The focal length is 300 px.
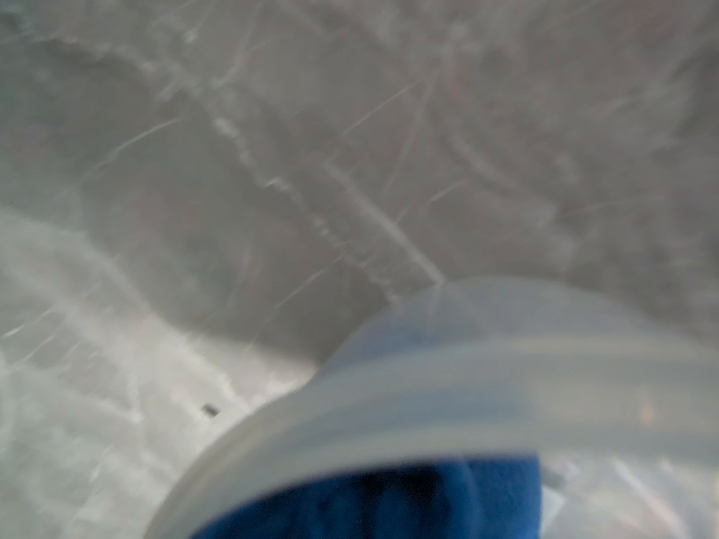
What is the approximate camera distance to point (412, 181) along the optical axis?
0.102 metres

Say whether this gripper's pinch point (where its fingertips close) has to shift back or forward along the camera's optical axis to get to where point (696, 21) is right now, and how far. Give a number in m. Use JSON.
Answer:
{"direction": "back", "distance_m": 0.021}

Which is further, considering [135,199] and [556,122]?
[135,199]

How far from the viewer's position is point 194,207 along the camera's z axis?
5.01 inches

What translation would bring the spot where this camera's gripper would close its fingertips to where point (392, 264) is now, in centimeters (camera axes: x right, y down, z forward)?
(0.9, -5.0, 1.2)

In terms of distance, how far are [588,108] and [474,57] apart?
3.6cm

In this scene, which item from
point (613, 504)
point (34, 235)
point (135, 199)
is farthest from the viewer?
point (34, 235)

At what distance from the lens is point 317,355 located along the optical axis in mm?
123

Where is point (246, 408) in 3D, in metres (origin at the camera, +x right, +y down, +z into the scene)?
(-0.050, 0.058, 0.137)

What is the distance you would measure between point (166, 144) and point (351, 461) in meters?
0.131

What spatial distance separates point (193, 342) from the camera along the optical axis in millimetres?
139

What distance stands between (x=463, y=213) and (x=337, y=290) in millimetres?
52

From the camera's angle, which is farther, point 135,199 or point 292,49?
point 135,199

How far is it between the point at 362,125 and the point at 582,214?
0.244 ft

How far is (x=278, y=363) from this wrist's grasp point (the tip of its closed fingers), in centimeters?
5.1

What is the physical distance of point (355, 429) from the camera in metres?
0.119

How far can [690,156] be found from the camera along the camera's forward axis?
8.0 centimetres

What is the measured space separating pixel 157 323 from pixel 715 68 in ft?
0.696

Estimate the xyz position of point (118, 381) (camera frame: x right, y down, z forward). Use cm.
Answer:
(-12.1, 5.2, 15.7)

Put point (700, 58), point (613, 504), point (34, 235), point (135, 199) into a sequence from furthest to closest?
point (34, 235) → point (135, 199) → point (613, 504) → point (700, 58)

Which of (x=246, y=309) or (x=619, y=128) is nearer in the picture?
(x=619, y=128)

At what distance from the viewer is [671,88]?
0.079m

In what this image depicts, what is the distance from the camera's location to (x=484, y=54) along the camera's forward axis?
90 millimetres

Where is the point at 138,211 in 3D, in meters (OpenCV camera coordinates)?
(-0.098, -0.024, 0.135)

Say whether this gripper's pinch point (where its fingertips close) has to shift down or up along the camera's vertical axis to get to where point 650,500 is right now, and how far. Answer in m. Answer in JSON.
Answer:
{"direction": "down", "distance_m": 0.022}

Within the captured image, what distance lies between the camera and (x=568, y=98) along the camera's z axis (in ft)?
0.281

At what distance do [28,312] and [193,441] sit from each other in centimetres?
11.3
